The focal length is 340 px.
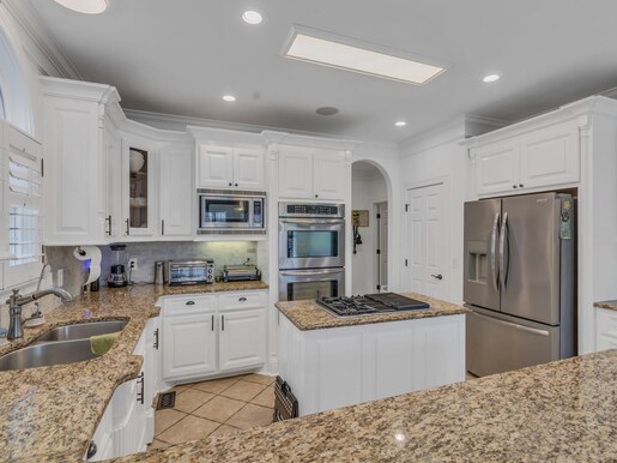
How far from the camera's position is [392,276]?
180 inches

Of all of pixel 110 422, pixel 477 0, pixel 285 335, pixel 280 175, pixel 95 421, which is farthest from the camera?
pixel 280 175

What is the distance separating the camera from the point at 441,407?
921 millimetres

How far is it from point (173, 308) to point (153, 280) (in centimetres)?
71

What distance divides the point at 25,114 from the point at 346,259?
9.14ft

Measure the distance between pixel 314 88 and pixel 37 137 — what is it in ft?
6.49

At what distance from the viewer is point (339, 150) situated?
360 centimetres

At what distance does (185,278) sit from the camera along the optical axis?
3419 mm

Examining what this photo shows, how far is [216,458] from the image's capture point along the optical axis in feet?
2.33

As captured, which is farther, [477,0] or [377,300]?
[377,300]

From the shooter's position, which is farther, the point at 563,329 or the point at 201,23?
the point at 563,329

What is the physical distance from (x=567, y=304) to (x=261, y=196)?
9.17ft

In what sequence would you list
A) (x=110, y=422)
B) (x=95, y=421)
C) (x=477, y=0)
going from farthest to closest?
(x=477, y=0) > (x=110, y=422) > (x=95, y=421)

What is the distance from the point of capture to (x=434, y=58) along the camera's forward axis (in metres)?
2.39

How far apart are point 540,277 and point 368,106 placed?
6.97 ft

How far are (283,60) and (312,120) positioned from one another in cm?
135

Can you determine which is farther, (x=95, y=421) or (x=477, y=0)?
(x=477, y=0)

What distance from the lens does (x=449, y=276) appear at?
147 inches

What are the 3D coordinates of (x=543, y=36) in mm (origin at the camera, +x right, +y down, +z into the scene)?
(1480, -1224, 2117)

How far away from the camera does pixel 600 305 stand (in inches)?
97.6

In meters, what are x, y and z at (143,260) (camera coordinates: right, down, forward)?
(-1.72, 0.31, 3.61)

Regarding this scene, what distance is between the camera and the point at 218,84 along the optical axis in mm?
2852

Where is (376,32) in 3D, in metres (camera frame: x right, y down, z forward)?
(0.43, -1.22, 2.10)
